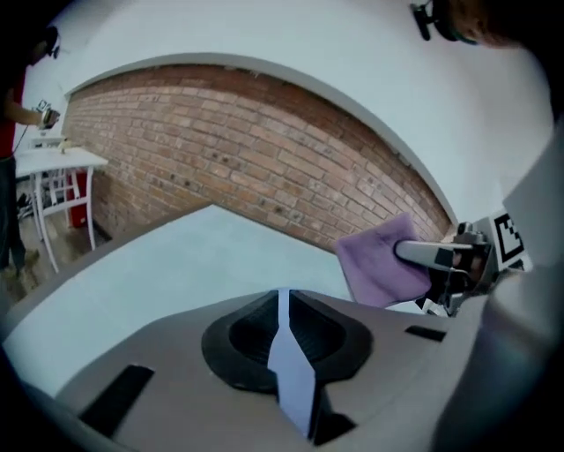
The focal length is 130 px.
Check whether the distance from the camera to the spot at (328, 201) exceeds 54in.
nope
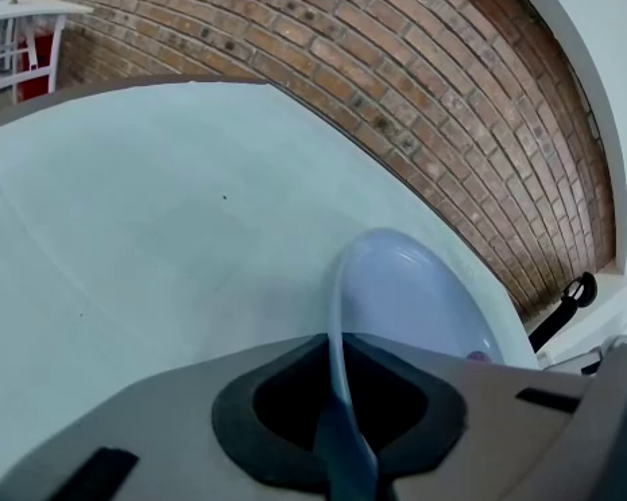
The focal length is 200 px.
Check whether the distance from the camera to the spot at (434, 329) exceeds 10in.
nope
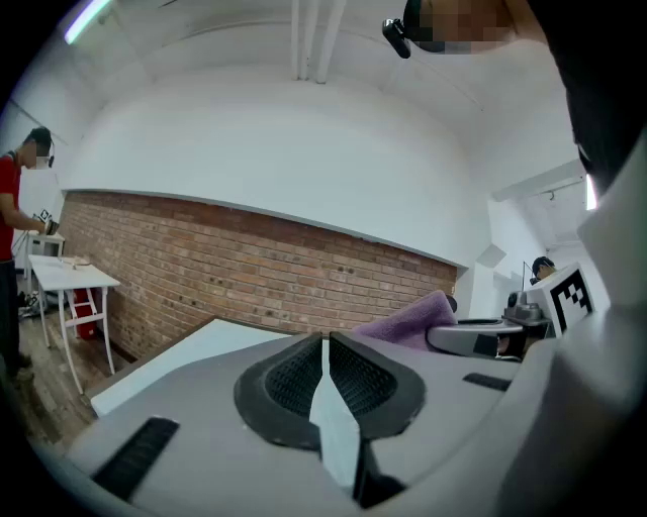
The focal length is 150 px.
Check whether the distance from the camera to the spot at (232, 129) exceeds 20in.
yep
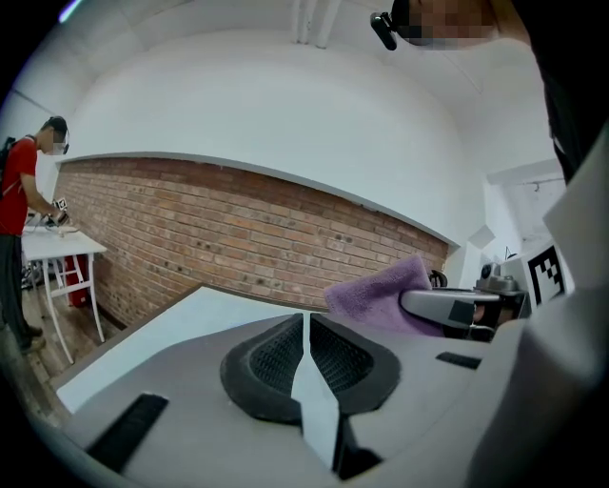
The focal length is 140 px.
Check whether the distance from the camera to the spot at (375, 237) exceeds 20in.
yep
